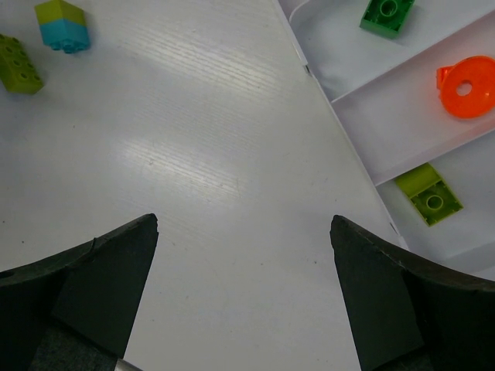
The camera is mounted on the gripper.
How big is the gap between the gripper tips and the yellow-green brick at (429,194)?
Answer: 0.192 m.
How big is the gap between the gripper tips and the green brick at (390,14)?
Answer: 0.214 m.
